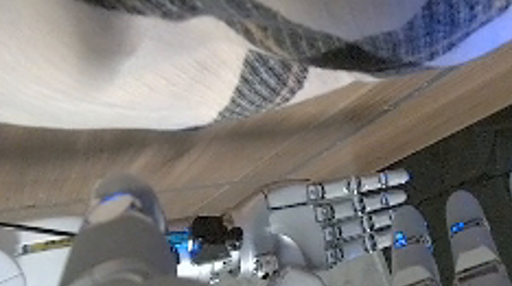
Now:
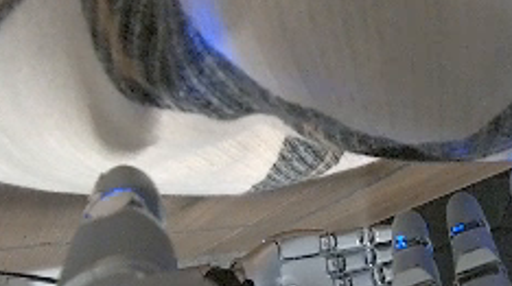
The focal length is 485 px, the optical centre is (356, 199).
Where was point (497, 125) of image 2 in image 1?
[431, 11]
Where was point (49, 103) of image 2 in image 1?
[2, 18]
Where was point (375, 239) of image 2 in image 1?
[362, 187]
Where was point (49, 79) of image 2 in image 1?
out of view
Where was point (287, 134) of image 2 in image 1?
[244, 50]
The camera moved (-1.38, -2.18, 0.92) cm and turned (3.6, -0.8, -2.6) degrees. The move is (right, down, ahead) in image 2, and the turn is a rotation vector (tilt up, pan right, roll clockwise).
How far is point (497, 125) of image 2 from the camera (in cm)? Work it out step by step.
In image 1: (431, 11)
Lens distortion: small, but non-square pixels can throw off triangulation
Estimated depth ≈ 13.7 cm
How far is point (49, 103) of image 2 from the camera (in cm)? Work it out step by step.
In image 1: (2, 18)
Lens distortion: small, but non-square pixels can throw off triangulation
Estimated depth ≈ 15.7 cm
